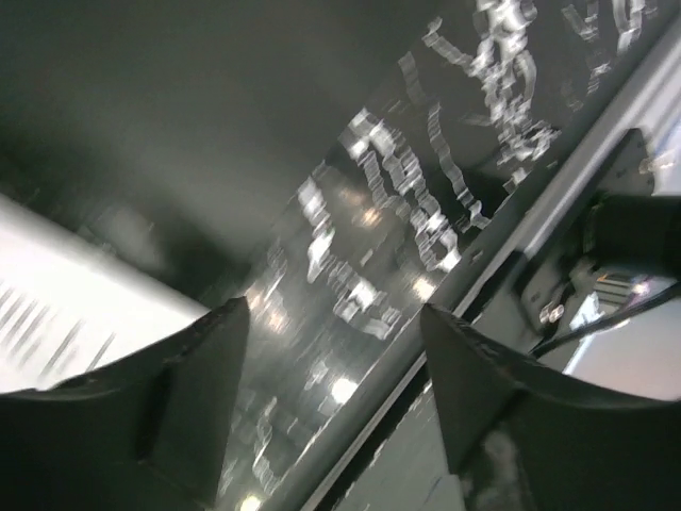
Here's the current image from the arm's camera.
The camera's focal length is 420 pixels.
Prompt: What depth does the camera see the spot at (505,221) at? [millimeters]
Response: 298 millimeters

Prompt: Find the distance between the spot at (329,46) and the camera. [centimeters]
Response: 20.3 centimeters

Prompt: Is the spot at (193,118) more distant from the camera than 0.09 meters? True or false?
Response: true

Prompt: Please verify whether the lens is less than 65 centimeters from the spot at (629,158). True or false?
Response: true

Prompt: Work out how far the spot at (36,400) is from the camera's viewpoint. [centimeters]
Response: 4.5 centimeters

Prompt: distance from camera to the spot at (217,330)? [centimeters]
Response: 11.1 centimeters

